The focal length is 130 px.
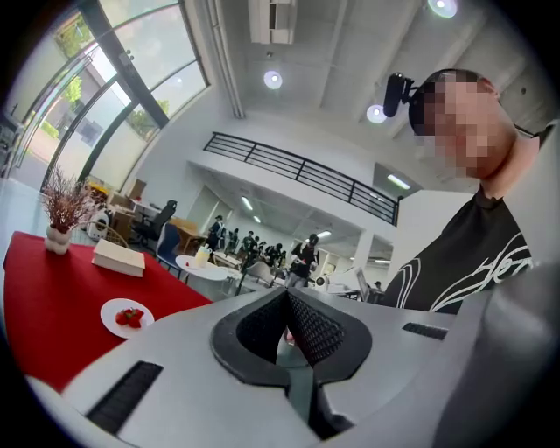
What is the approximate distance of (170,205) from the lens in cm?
216.5

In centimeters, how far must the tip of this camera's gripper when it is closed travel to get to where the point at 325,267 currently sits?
659.2

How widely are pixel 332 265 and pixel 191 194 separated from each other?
6712 mm

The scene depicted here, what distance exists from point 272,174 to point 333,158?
1.99 meters

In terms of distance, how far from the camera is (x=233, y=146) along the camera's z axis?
368.4cm

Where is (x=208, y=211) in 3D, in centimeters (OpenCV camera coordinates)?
(-329.6, -53.2, 543.0)

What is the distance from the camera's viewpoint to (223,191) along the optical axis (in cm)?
568.9

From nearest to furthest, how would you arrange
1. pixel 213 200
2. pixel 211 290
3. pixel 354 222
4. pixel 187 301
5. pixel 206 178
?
pixel 187 301 < pixel 211 290 < pixel 354 222 < pixel 206 178 < pixel 213 200

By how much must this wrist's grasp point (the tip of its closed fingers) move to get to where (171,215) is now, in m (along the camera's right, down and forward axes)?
(-2.163, -0.200, 2.003)

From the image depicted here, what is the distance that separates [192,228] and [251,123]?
429.2cm

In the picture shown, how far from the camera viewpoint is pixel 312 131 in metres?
3.84

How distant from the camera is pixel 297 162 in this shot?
359.2cm

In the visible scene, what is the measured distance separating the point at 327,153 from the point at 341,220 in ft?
6.99

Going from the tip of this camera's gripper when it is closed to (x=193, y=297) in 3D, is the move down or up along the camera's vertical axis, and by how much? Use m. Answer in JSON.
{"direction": "down", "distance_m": 0.288}

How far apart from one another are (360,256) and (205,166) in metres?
4.85

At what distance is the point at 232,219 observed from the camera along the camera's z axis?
635.5 cm

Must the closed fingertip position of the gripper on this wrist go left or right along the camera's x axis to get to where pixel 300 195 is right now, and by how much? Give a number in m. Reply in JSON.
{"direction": "right", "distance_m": 0.425}

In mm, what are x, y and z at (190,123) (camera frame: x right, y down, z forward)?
(-2567, -2764, 2716)

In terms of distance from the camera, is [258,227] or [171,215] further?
[258,227]

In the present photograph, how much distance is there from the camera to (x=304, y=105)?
3.75 m

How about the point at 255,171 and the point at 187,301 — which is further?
the point at 255,171

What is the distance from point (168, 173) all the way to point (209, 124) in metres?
2.03

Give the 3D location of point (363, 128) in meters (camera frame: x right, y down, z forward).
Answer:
(2.716, -3.215, 3.502)

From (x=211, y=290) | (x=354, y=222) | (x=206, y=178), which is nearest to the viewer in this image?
(x=211, y=290)

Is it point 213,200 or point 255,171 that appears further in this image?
point 213,200

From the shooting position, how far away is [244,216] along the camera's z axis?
21.050 ft

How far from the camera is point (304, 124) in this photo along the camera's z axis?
3856mm
